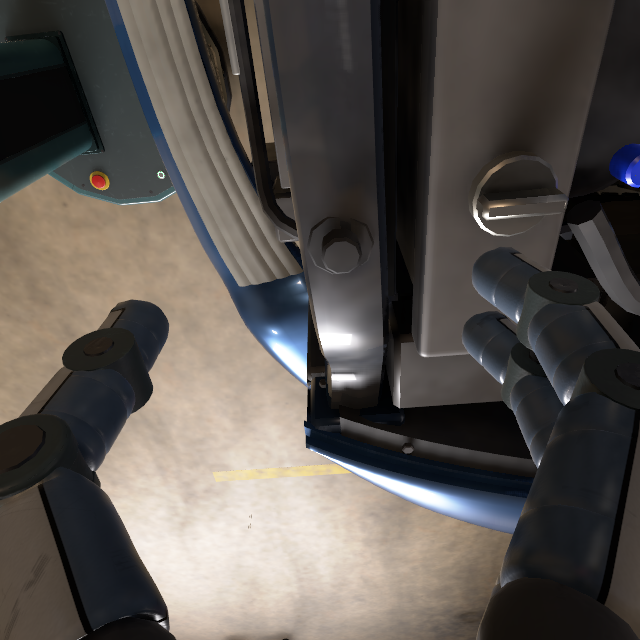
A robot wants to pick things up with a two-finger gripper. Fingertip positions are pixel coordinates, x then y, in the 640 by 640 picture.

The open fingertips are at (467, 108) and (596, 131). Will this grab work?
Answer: No

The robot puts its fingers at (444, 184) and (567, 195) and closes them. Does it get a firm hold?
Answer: Yes

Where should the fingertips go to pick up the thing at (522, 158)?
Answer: [[463, 233], [555, 142]]

